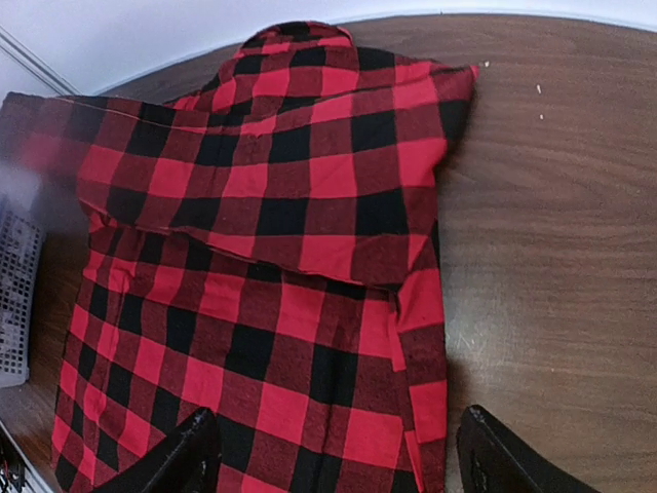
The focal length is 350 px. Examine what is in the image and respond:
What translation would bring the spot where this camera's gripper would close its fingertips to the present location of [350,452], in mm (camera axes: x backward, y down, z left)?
(-124, 92, -11)

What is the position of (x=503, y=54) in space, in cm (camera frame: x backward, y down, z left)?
(-29.1, -19.3, -17.4)

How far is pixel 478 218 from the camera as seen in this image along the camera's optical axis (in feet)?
0.813

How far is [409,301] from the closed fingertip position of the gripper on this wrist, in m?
0.144

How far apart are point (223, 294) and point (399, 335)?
6.19 inches

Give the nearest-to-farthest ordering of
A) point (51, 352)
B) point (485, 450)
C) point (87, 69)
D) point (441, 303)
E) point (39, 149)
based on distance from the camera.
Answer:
point (485, 450), point (441, 303), point (39, 149), point (51, 352), point (87, 69)

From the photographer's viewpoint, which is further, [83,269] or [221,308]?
[83,269]

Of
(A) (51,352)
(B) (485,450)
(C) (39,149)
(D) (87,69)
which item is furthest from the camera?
(D) (87,69)

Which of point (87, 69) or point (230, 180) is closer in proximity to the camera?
point (230, 180)

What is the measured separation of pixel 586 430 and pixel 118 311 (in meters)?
0.450

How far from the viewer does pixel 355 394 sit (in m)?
0.230

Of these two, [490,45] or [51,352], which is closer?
[490,45]

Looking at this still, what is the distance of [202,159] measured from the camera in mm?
342

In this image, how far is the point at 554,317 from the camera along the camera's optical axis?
0.205m

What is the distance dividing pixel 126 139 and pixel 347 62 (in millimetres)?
246

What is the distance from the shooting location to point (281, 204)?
0.297 metres

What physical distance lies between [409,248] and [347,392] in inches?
4.42

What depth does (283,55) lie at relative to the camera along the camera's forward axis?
35.9cm

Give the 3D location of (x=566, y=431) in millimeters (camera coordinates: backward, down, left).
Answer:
(-175, 127, -157)

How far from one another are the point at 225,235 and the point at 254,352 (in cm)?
10.6

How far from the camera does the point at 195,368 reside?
274 mm

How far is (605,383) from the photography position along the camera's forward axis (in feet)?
0.576

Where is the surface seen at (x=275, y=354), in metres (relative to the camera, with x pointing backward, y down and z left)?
(-0.258, 0.085, 0.045)

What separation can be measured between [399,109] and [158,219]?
0.262 m

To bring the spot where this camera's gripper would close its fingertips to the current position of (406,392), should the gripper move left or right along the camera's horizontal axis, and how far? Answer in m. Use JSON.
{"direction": "right", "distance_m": 0.045}

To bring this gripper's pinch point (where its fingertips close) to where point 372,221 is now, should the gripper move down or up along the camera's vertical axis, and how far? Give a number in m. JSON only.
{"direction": "up", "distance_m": 0.072}

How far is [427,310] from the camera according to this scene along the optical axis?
22.3 cm
